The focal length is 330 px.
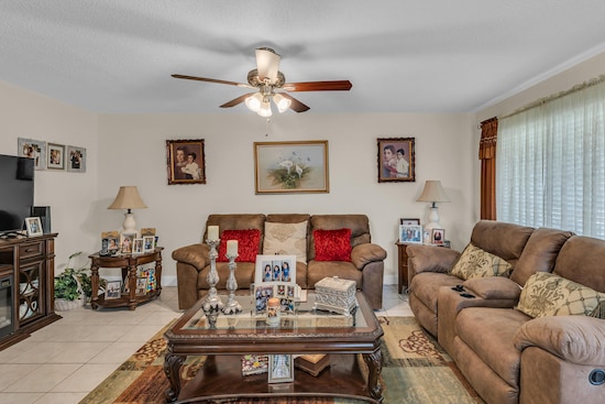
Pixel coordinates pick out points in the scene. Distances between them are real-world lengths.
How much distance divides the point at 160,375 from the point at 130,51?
7.93ft

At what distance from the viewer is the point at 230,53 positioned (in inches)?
100

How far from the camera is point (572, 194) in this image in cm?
278

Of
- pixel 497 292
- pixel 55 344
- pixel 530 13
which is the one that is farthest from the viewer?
pixel 55 344

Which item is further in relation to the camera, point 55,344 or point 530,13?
point 55,344

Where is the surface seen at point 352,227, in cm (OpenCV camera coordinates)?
(65, 32, 423)

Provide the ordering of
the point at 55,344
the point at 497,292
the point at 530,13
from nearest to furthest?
1. the point at 530,13
2. the point at 497,292
3. the point at 55,344

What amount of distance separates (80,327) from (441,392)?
10.8 ft

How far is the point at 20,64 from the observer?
2.92 meters

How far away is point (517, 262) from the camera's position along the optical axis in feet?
8.82

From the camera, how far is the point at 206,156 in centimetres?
468

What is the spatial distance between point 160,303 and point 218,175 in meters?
1.76

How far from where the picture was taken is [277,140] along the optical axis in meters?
4.62

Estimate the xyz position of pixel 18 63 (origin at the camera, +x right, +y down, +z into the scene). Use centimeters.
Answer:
(-239, -117, 290)

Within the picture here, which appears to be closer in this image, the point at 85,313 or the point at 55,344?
the point at 55,344

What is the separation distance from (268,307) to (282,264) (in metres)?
0.41

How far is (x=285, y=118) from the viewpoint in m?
4.59

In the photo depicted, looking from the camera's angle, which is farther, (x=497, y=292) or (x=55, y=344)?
(x=55, y=344)

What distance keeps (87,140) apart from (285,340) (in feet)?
13.4

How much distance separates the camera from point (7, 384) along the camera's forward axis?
2434mm

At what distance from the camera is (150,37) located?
7.68 feet

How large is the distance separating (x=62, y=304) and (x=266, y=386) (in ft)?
9.63

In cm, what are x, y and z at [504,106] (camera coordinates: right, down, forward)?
(242, -115, 382)
